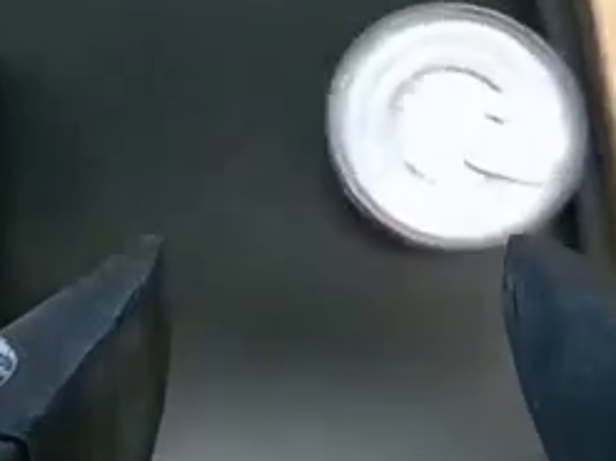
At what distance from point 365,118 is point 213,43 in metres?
0.077

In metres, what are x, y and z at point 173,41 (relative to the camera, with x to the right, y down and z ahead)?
(-0.055, -0.077, 0.323)

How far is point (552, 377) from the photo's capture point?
95mm

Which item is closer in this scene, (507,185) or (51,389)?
(51,389)

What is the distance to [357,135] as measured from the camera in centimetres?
28.6

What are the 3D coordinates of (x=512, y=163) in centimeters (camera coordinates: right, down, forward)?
(7.3, -2.5, 29.4)

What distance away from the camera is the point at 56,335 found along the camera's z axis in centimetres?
7.6

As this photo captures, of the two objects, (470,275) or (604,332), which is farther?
(470,275)

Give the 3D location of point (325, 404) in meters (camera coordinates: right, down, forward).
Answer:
(0.006, 0.064, 0.311)

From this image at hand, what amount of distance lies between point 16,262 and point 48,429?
27.1 cm

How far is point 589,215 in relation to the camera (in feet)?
1.008

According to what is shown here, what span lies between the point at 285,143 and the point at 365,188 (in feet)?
0.155

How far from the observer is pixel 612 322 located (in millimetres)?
81

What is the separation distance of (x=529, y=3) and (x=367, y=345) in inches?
5.80

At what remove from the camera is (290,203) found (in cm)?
31.7

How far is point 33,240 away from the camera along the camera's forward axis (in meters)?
0.318

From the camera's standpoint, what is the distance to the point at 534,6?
1.027ft

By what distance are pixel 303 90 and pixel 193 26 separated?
0.053 m

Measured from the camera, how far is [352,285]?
31.5cm

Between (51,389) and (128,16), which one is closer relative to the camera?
(51,389)

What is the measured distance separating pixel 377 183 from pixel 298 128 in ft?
0.163
